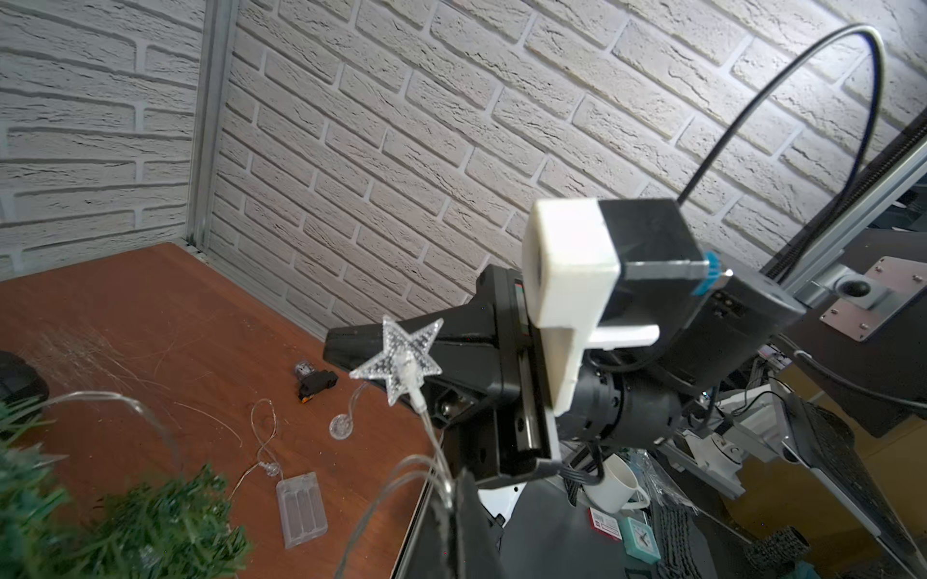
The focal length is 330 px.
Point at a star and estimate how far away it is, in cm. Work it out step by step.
Pixel: (394, 368)
Edges: (383, 342), (437, 374)
Size in the image = sqrt((437 - 383)**2 + (374 - 342)**2) = 63 px
True size ~ 2.5 cm
Distance = focal length * true size / size in the image = 330 * 2.5 / 63 = 13.1 cm
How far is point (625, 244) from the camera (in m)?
0.09
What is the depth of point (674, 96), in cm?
47.0
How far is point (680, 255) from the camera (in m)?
0.09
